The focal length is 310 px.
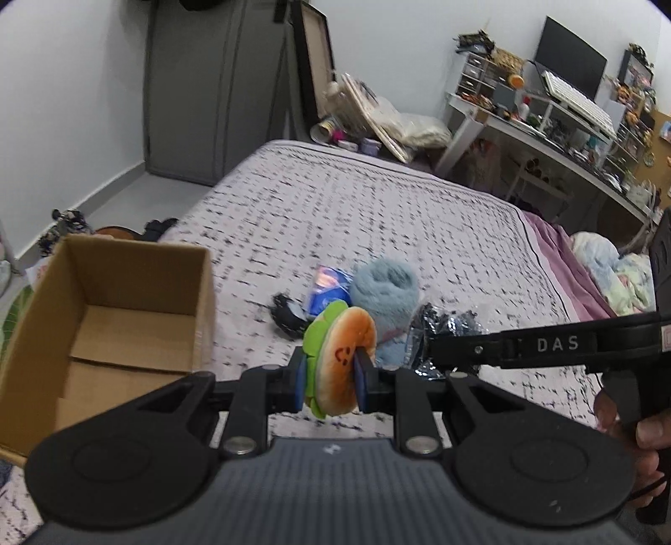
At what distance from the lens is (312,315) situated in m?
0.340

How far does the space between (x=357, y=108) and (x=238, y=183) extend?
22.27 inches

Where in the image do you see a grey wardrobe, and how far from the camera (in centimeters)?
(209, 84), 113.3 centimeters

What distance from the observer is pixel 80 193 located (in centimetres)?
100.4

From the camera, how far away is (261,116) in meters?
1.211

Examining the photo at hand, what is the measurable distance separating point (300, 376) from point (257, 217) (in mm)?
396

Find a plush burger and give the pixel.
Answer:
(342,356)

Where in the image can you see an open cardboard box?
[109,318]

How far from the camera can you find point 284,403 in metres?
0.099

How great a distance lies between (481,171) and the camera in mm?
1023

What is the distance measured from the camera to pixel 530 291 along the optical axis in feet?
1.478

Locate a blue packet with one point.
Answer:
(329, 285)

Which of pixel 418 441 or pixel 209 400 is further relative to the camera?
pixel 209 400

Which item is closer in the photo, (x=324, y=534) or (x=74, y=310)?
(x=324, y=534)

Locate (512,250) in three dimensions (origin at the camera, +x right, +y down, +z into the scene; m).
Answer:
(0.373, -0.060, 0.567)

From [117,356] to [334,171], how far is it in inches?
22.34

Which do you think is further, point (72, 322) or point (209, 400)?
point (72, 322)

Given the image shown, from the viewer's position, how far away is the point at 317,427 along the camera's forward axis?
0.854 ft

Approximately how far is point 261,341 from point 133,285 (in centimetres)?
14.5

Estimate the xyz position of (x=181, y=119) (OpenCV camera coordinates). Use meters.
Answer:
(-0.735, -0.782, 1.255)

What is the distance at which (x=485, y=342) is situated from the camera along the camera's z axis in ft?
0.479
